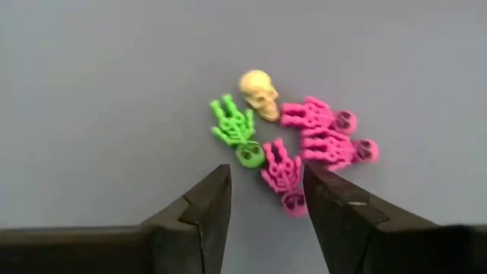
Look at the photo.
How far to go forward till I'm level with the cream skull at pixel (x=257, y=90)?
around 0.017 metres
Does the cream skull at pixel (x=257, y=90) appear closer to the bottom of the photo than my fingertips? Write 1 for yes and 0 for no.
0
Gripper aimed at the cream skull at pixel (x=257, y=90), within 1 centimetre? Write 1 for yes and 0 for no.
0
